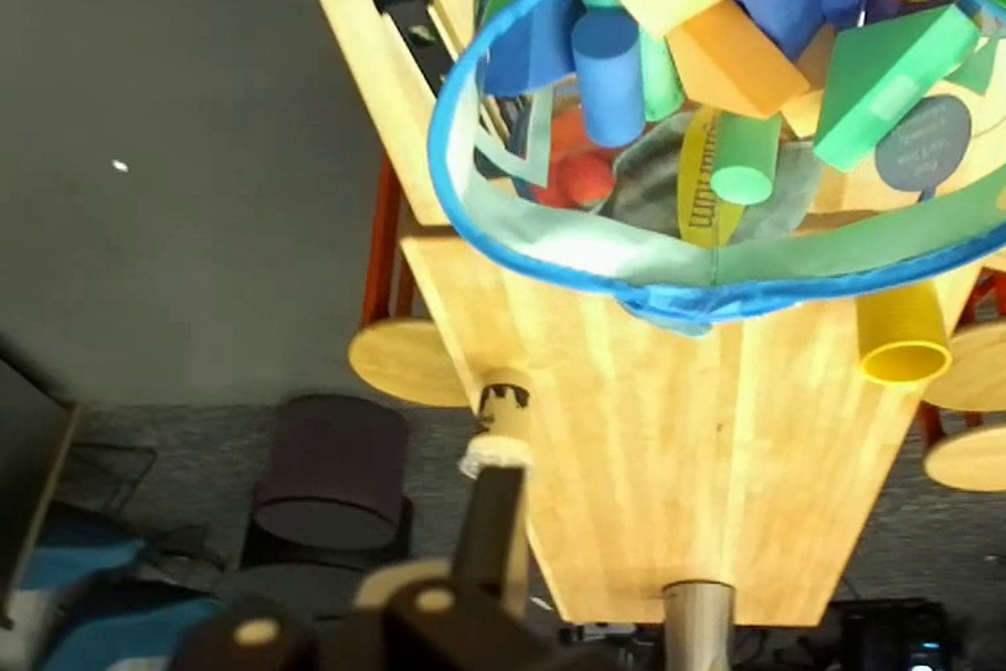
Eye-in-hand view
Q1. If a strip of tape covers one side edge of the picture far enough to hide the green block at (899,53) but not the green cylinder at (747,135), which edge is it on: left or right?
1: right
2: left
A1. 1

Q2. Which image direction, left or right, takes a centred tool toward the green block at (899,53)?
1: right
2: left
A2. 1

